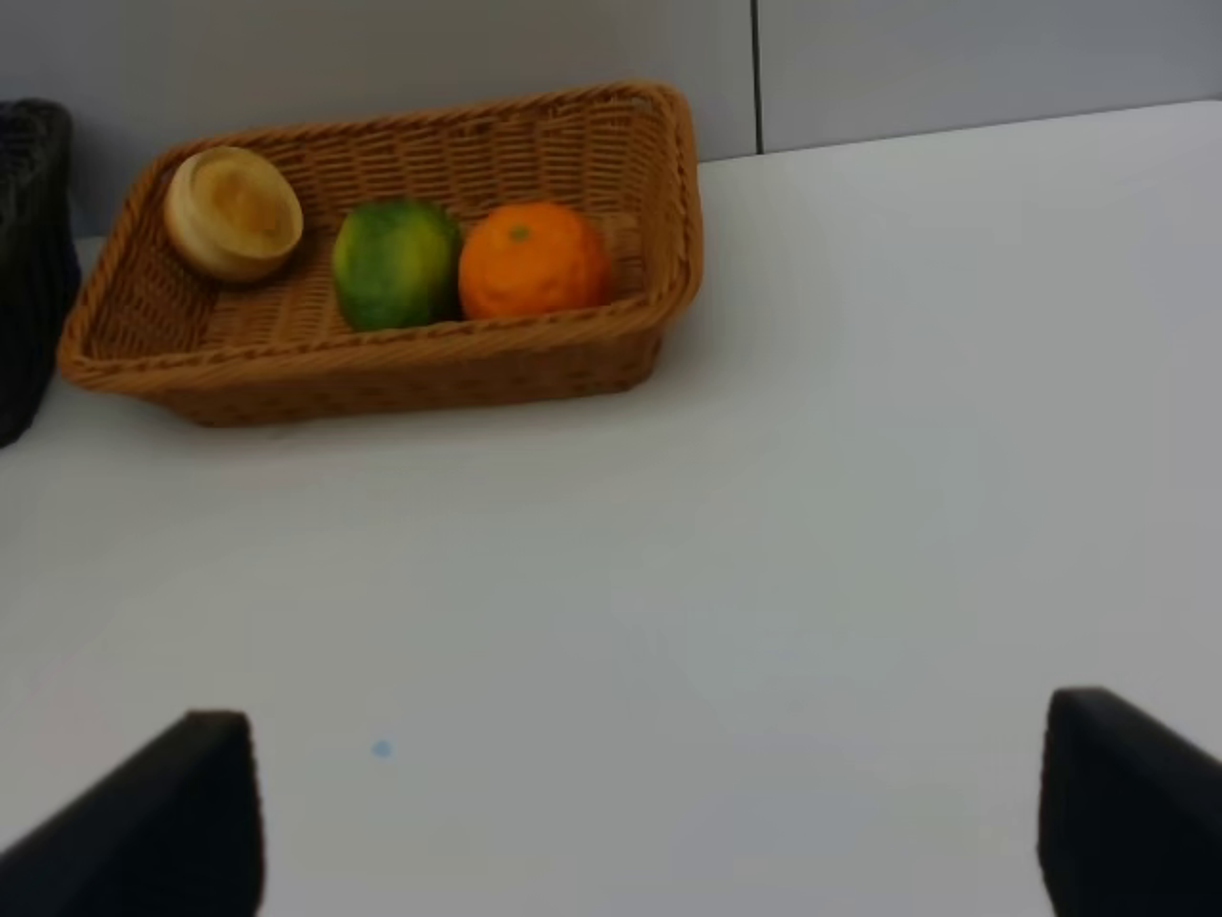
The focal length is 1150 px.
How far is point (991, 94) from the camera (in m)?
0.646
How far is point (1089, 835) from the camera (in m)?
0.116
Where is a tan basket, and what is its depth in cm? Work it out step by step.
Location: (384, 373)
Opposite edges: (79, 296), (702, 228)
Size in the image = √((702 - 79)² + (296 - 228)²) = 627 px
True size ≈ 30.2 cm
Distance from the camera = focal length · true size / size in the image = 1150 · 30.2 / 627 = 55.4 cm
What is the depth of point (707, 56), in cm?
63.0
